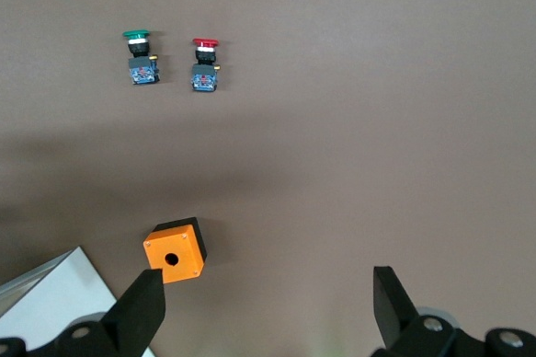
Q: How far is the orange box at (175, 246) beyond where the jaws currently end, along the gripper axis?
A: 15.1 inches
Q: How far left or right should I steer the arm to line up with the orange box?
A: Left: 6.7 inches
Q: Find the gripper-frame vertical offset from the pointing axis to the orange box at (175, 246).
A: Down: 5.8 inches
